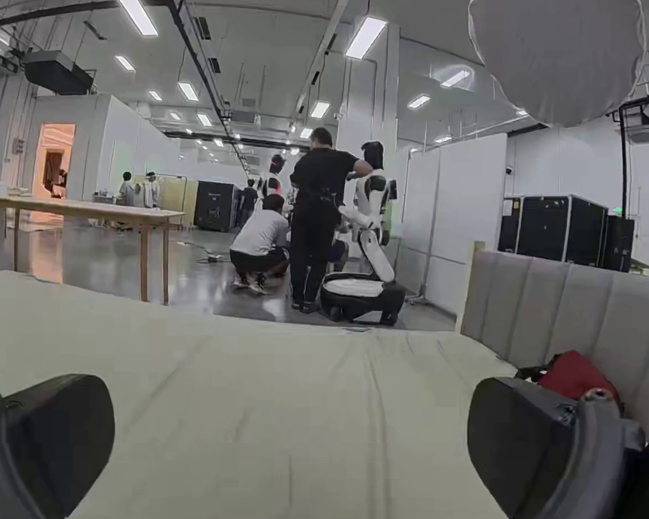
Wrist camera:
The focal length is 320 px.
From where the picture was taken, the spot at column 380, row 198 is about 248.8 cm away.
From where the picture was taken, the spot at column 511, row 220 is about 418.9 cm away.
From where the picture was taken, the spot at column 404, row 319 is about 290.3 cm away.
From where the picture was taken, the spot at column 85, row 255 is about 348.3 cm away.
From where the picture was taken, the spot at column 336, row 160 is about 258.2 cm away.
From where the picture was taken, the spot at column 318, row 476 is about 42.1 cm away.
